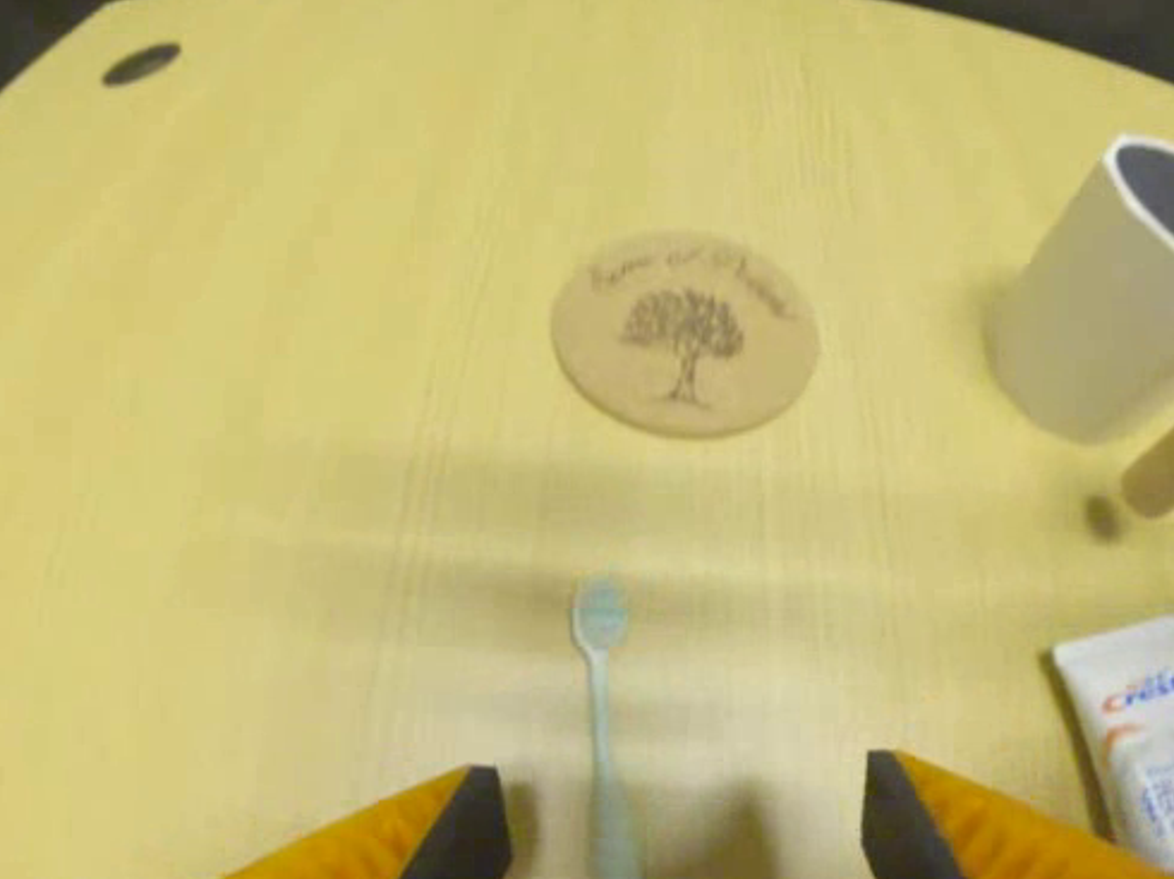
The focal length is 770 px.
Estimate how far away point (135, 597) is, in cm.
19.5
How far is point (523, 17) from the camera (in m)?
0.389
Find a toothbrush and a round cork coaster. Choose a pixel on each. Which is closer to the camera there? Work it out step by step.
Toothbrush: pixel (595, 611), depth ≈ 21.4 cm
Round cork coaster: pixel (679, 319), depth ≈ 27.1 cm
Compare the depths: 21.4 < 27.1
Closer: toothbrush
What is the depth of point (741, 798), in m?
0.194
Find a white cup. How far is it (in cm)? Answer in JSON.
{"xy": [1127, 319], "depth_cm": 21.7}
